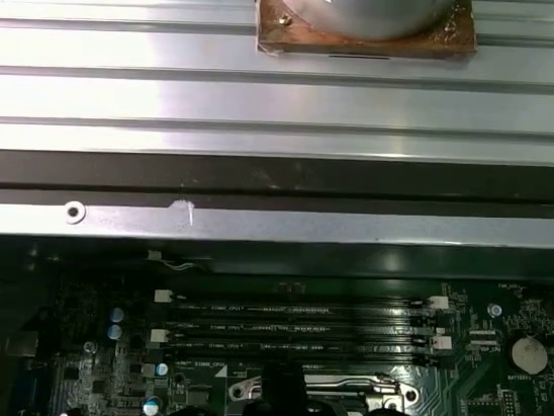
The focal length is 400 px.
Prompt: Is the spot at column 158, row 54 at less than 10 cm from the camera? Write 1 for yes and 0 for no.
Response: 0

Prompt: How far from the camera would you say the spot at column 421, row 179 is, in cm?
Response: Estimated at 9 cm.

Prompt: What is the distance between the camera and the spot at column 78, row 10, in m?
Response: 0.29 m, roughly.

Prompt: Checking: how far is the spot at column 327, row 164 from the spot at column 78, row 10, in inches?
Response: I'd say 12 in.

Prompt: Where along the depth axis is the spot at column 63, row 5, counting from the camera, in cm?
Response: 29 cm or so.

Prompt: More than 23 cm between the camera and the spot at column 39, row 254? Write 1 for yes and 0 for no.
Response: 0

